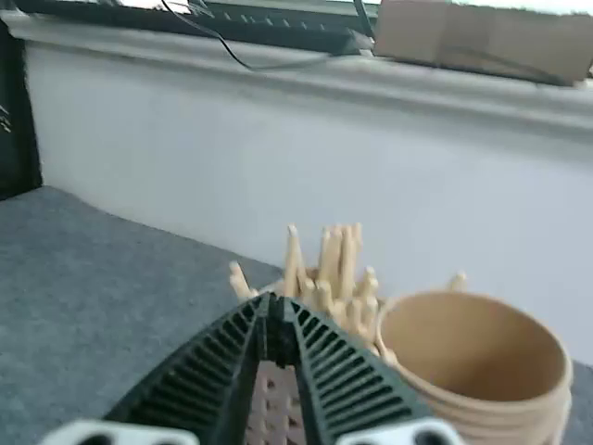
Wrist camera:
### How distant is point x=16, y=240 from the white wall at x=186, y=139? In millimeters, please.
They're about 255 millimeters apart.

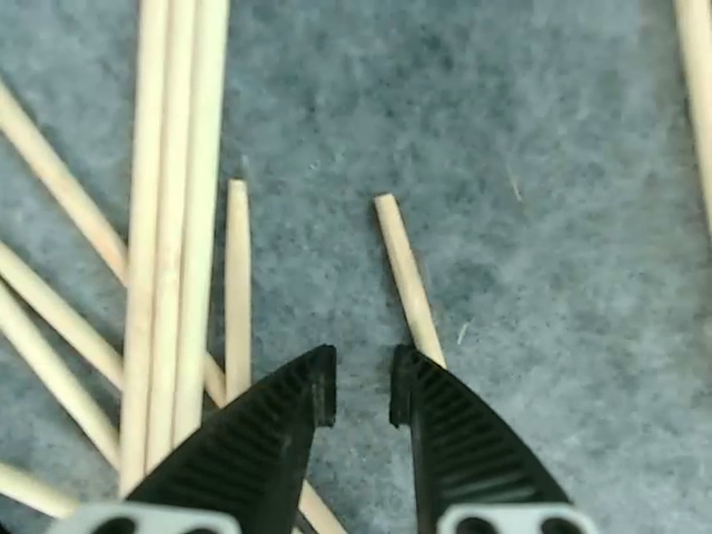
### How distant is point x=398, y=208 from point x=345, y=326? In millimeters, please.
They're about 31 millimeters apart.

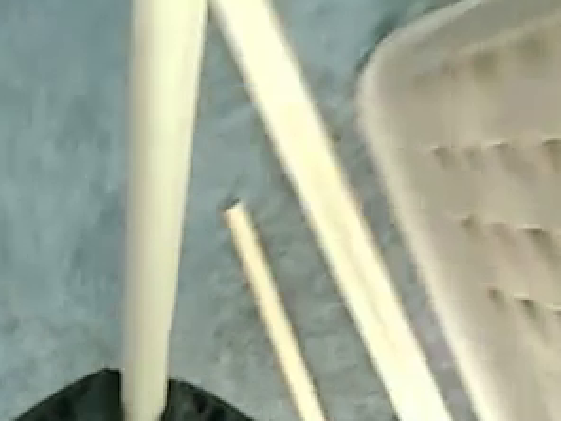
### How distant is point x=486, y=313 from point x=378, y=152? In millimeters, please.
They're about 45 millimeters apart.

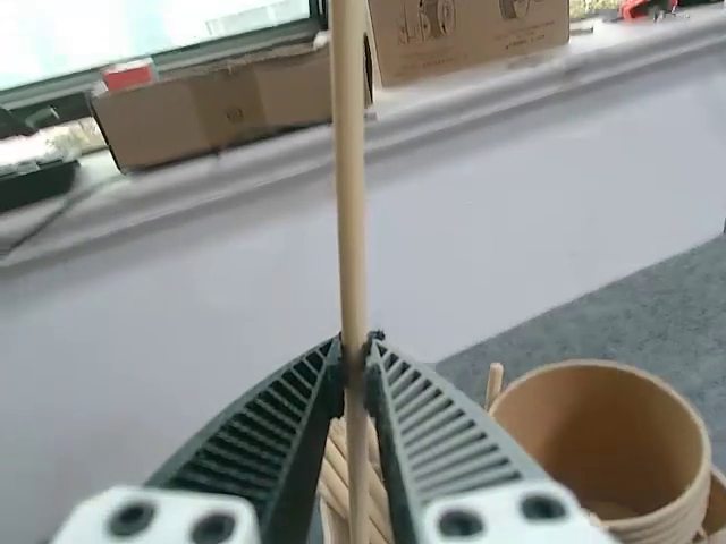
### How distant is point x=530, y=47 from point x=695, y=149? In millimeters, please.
They're about 234 millimeters apart.

